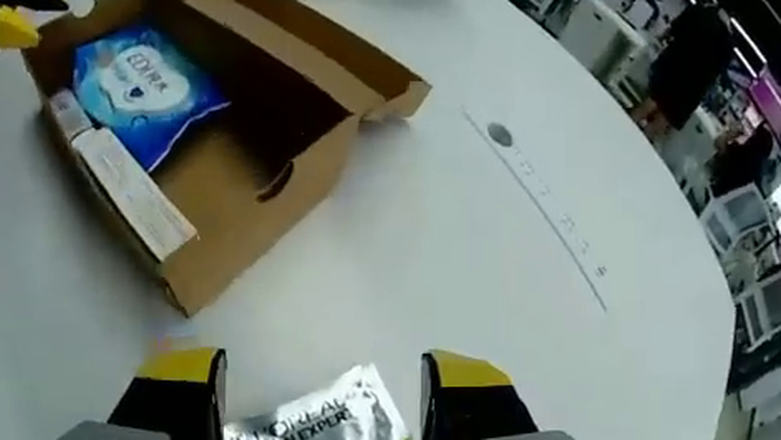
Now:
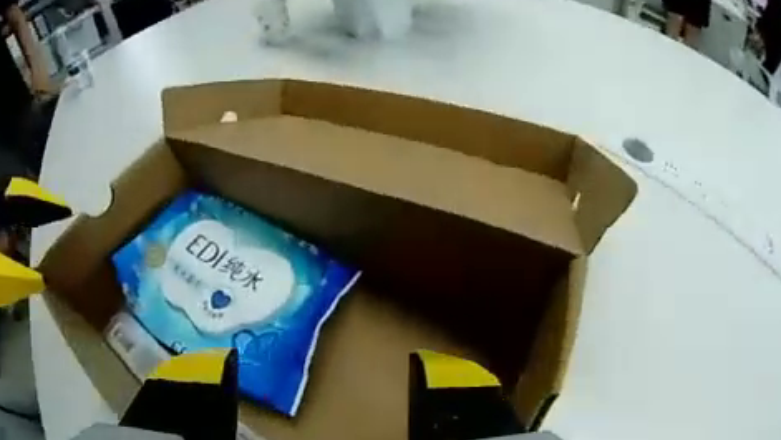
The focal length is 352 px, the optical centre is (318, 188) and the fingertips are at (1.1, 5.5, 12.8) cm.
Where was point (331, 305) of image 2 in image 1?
[202, 113]
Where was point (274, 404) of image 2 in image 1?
[142, 161]
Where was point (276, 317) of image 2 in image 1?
[166, 112]
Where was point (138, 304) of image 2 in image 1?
[79, 86]
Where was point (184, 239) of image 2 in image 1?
[128, 53]
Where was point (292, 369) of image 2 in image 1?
[161, 143]
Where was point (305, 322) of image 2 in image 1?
[181, 118]
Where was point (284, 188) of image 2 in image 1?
[206, 40]
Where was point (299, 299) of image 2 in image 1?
[185, 105]
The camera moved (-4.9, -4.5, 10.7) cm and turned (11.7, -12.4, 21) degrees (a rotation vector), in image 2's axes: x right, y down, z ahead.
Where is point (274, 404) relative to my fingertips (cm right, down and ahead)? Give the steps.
Same point in image 1: (142, 161)
Lens distortion: too large to triangulate
Estimated depth ≈ 16.5 cm
Right of the camera ≈ -2.4 cm
Down from the camera ≈ 11.8 cm
From the fingertips = (right, down, depth) - fingertips = (-2.4, 11.8, 16.5) - (1.1, 5.5, 12.8) = (-3.5, 6.3, 3.7) cm
Between the fingers? no
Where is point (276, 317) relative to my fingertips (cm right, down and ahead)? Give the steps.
Same point in image 1: (166, 112)
Lens distortion: too large to triangulate
Estimated depth ≈ 20.0 cm
Right of the camera ≈ -2.6 cm
Down from the camera ≈ 7.8 cm
From the fingertips = (right, down, depth) - fingertips = (-2.6, 7.8, 20.0) - (1.1, 5.5, 12.8) = (-3.7, 2.3, 7.2) cm
Between the fingers? no
